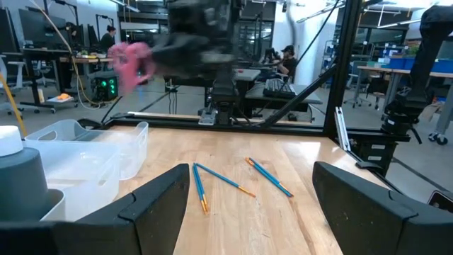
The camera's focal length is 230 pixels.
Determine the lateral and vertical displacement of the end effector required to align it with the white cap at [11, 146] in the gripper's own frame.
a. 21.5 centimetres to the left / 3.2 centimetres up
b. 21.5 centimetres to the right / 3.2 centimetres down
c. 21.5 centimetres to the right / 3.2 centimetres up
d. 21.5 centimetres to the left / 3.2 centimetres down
d
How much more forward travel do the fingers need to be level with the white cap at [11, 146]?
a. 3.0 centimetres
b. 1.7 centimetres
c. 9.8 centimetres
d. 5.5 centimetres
c
